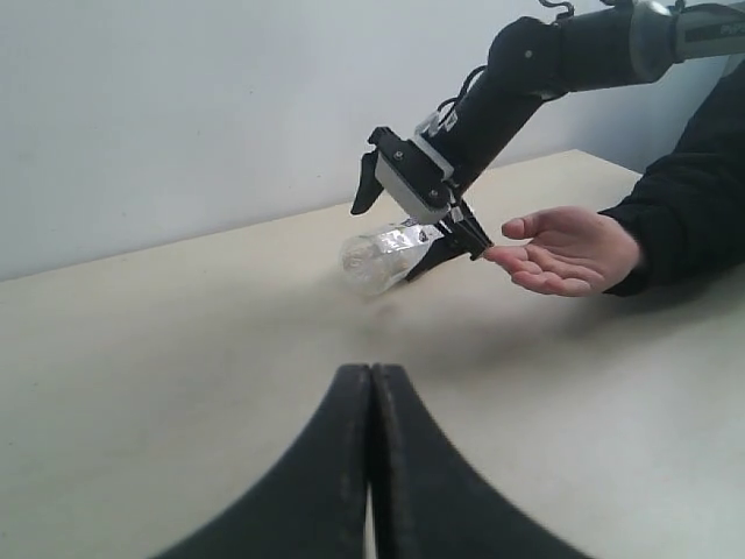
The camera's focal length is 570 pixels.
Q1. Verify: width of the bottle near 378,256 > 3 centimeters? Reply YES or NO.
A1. YES

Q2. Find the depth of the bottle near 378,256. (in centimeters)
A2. 57.8 centimeters

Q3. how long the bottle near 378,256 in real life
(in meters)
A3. 0.105 meters

